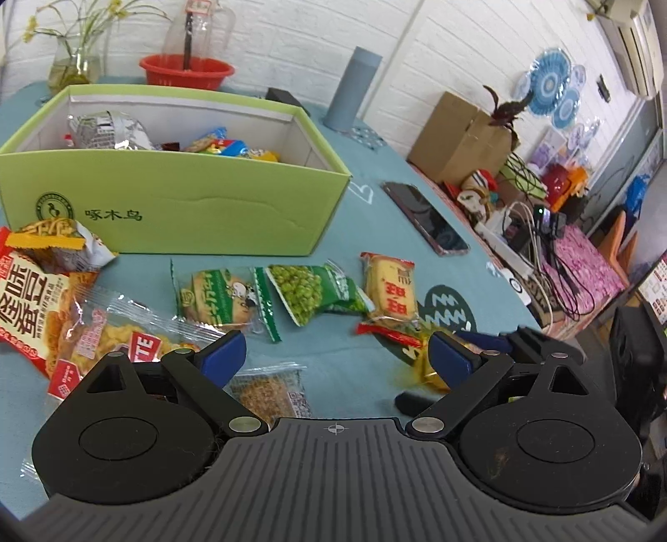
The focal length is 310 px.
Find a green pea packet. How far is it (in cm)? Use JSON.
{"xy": [307, 288], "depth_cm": 23.0}
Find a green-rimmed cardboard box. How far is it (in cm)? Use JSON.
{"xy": [154, 202], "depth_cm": 18.6}
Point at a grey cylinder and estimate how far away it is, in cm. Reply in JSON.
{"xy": [364, 63], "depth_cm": 51.0}
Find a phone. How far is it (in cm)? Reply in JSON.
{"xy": [429, 222], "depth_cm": 43.2}
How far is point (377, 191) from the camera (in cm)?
45.5
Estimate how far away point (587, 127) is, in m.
1.131
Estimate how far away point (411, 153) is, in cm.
91.9
